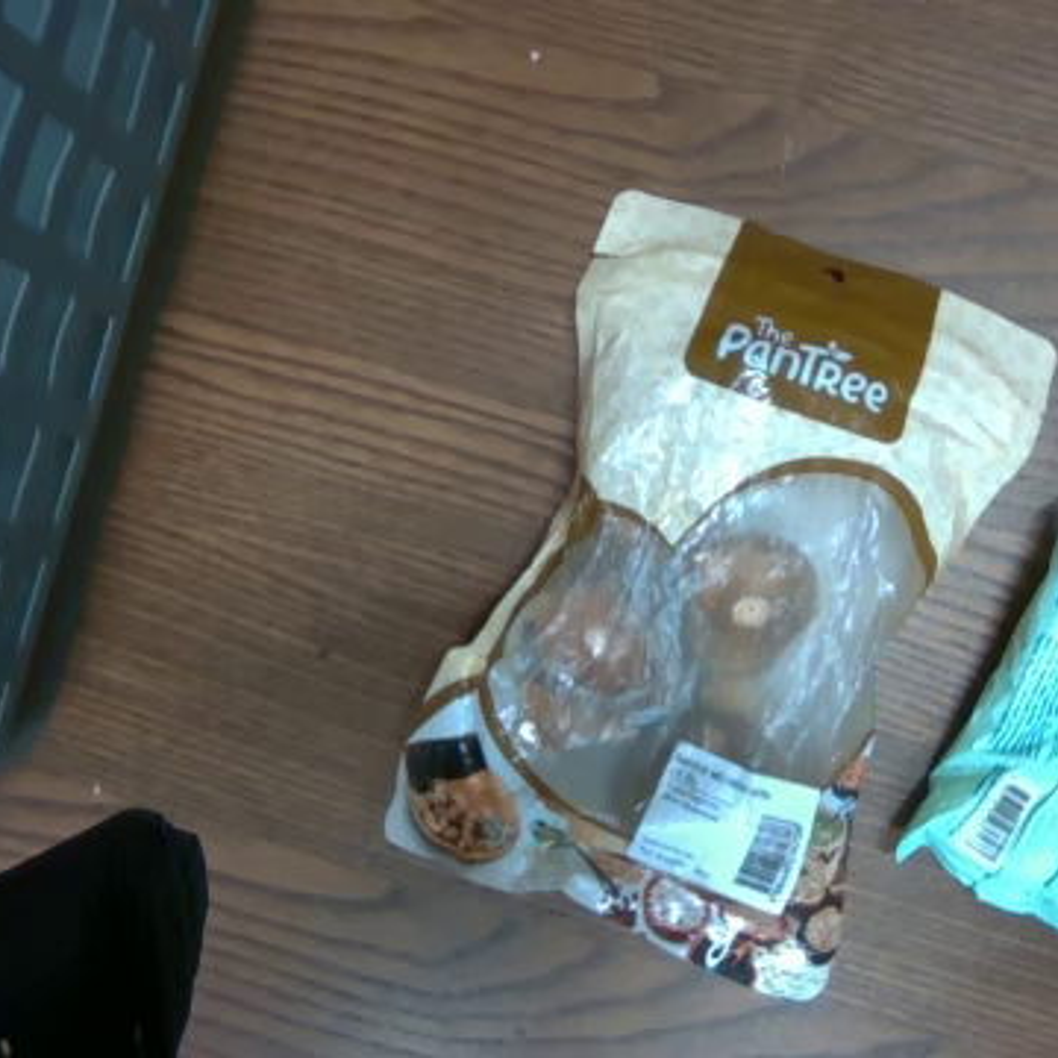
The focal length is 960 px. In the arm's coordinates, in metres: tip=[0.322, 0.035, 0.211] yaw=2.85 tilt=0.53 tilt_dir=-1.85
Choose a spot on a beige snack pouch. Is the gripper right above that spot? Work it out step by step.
Beige snack pouch: pixel (633, 768)
Going straight down, the gripper lands at: (645, 694)
Gap right in the image ≈ -0.004 m
Gap up in the image ≈ -0.022 m
Image right, in the arm's axes = (cos(yaw), sin(yaw)) = (cos(2.85), sin(2.85)) = (-0.958, 0.287)
Image up, in the arm's axes = (-sin(yaw), cos(yaw)) = (-0.287, -0.958)
Move = gap right × image right + gap up × image up = -0.004 × (-0.958, 0.287) + (-0.022) × (-0.287, -0.958) = (0.010, 0.020) m
Target = tip + move = (0.322, 0.035) + (0.010, 0.020) = (0.332, 0.055) m
Length of the move = √(0.010² + 0.020²) = 0.022 m
Lined up (within 0.02 m)? 0.022 ≥ 0.02, so no
